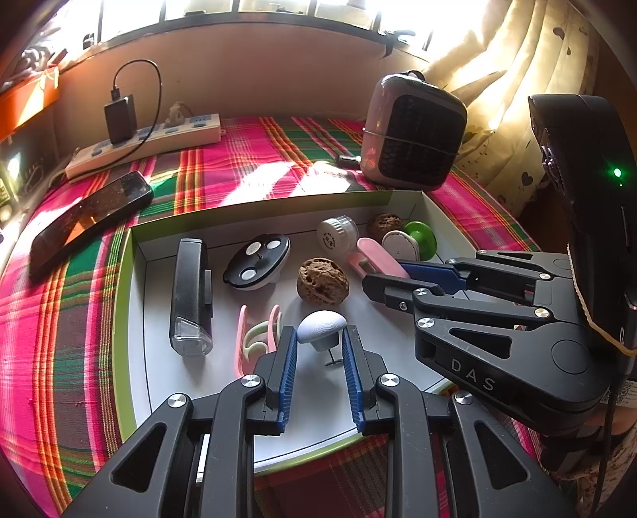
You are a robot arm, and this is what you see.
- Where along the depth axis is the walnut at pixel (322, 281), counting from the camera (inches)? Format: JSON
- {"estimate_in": 5.3}
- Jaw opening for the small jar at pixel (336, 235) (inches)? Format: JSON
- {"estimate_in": 1.1}
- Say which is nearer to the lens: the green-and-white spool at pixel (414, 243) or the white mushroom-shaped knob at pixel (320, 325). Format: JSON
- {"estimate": "white mushroom-shaped knob"}
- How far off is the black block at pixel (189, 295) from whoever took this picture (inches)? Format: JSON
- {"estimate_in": 4.4}
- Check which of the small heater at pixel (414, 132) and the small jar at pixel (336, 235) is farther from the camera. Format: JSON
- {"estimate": "small heater"}
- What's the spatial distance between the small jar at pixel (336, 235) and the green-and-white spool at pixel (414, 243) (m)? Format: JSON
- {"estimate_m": 0.054}
